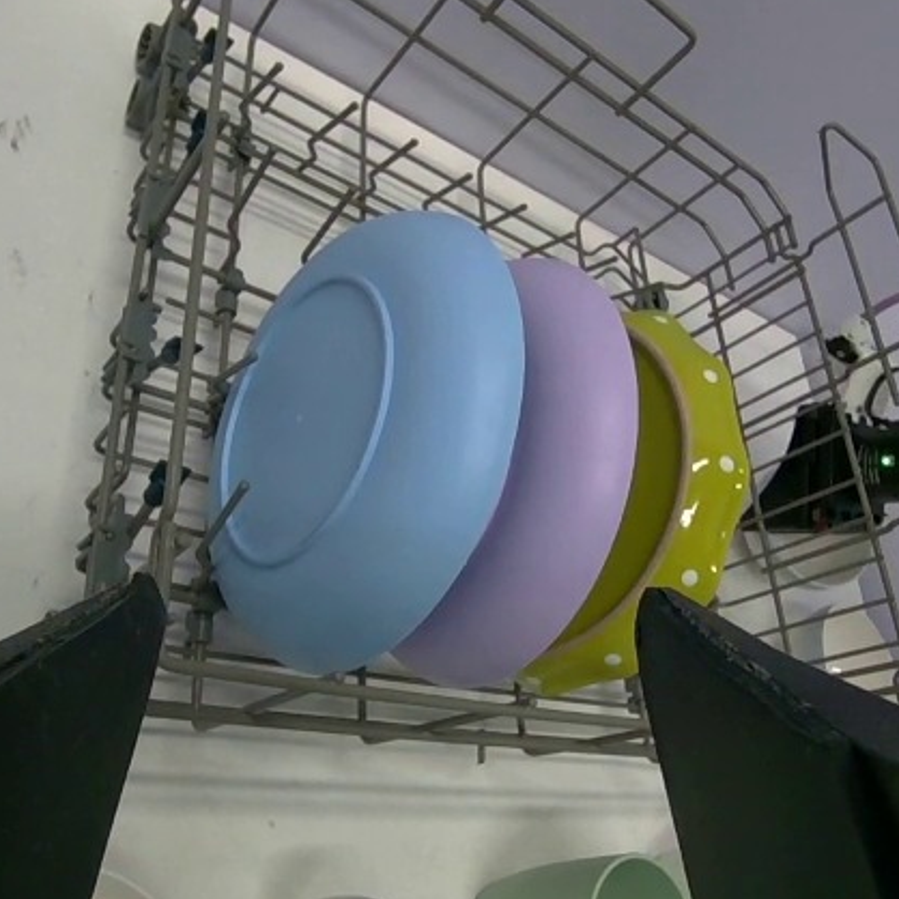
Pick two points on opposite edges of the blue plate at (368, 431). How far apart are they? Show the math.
Actual size ≈ 18.4 cm
Edge pixels: (273, 655), (463, 221)
Apparent size = √((463 − 273)² + (655 − 221)²) = 474 px
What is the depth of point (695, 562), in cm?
34.2
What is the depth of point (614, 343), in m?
0.32
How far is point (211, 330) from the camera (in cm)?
48.7
